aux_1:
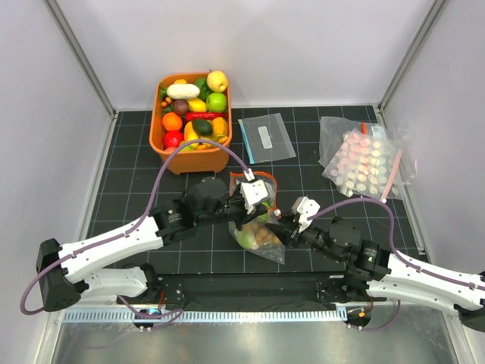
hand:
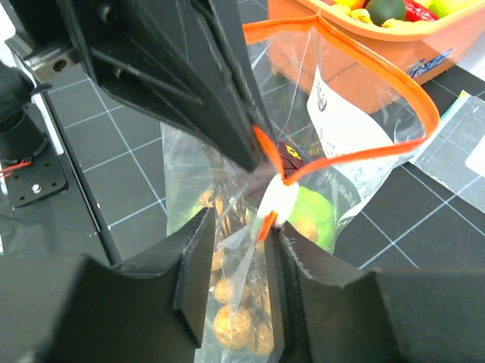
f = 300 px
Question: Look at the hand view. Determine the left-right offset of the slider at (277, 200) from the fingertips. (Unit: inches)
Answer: right: 0.6 in

